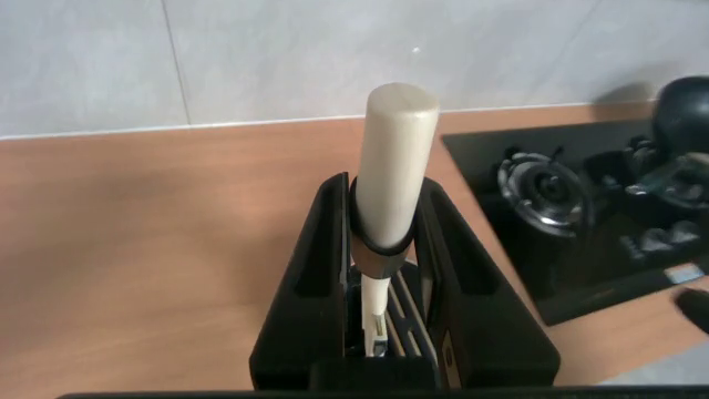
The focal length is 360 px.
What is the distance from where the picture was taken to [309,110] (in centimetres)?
73.0

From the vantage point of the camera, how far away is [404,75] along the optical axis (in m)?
0.725

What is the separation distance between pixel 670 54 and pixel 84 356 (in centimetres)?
137.1

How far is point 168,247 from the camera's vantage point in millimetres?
516

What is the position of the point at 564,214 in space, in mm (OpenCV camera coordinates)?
(424, 21, 712)

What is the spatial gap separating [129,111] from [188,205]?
21.8cm

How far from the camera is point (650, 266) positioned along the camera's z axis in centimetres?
70.6

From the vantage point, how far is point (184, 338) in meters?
0.455

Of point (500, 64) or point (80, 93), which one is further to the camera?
point (500, 64)

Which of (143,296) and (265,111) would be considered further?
(265,111)

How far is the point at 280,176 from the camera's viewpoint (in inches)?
25.21

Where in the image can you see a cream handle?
[394,155]

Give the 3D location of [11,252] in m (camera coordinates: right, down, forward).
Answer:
(-0.451, 0.064, 0.459)

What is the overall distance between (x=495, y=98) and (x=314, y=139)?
47.8 cm

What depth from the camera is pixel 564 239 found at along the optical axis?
69.3 cm

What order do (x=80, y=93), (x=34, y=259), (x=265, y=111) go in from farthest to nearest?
(x=265, y=111) → (x=80, y=93) → (x=34, y=259)

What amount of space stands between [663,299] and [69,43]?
42.42 inches

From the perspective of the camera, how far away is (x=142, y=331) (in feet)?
1.467
